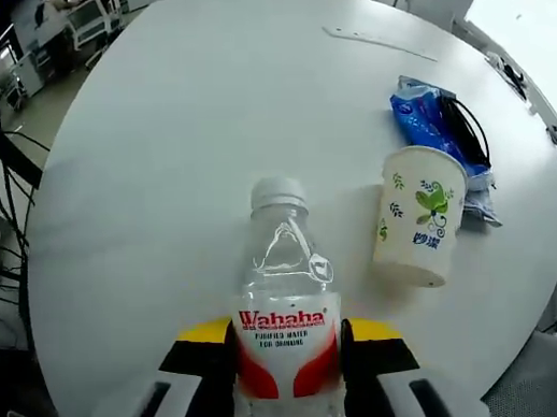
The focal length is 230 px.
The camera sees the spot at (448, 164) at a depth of 4.6 inches.
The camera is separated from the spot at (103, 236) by 5.7 inches.
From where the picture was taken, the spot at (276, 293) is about 3.4 inches away.
